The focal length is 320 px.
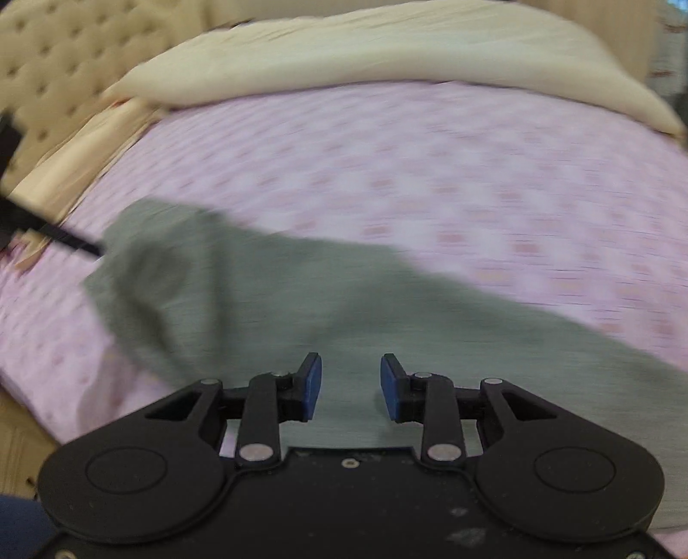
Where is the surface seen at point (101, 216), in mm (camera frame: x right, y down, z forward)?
(-481, -126, 473)

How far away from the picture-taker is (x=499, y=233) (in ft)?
1.040

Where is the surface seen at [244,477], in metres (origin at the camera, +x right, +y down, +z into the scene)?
(-0.020, 0.036, 0.049)

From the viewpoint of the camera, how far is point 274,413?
7.2cm

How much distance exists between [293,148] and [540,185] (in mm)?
371

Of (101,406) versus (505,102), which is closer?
(101,406)

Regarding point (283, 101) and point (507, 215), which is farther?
point (283, 101)

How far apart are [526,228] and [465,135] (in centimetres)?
22.4

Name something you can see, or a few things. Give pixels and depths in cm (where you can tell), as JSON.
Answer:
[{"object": "beige tufted headboard", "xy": [64, 56]}, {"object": "pants", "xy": [280, 310], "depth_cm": 27.9}]

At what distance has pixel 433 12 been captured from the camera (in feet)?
2.810

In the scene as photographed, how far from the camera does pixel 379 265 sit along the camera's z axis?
296mm

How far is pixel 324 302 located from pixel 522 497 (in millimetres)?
245

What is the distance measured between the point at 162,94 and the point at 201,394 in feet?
3.362

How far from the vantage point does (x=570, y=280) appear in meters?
0.270

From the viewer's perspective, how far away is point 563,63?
1.678 ft

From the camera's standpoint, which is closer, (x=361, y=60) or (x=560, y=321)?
(x=560, y=321)

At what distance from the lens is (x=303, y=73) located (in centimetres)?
64.6

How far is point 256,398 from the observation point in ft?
0.255
